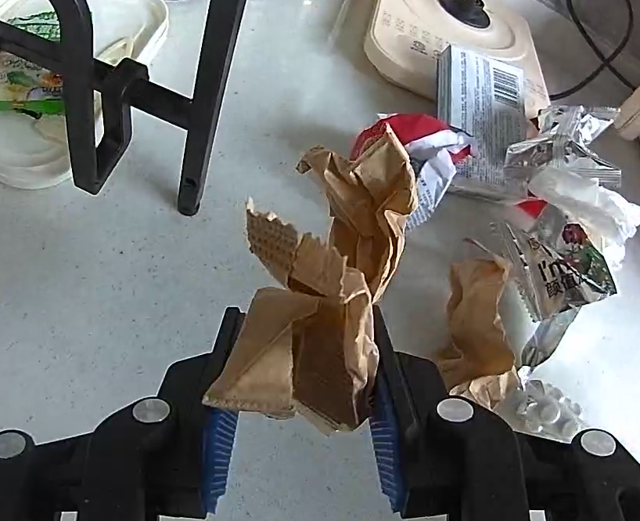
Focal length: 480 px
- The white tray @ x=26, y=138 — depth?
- 21.1 centimetres.
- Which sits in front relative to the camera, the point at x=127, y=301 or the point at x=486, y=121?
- The point at x=127, y=301.
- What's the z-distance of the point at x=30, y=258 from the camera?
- 20.5 centimetres.
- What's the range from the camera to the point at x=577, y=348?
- 28.6 centimetres.
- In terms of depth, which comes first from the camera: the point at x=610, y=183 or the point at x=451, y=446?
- The point at x=451, y=446.
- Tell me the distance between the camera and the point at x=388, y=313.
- 25.6 centimetres.
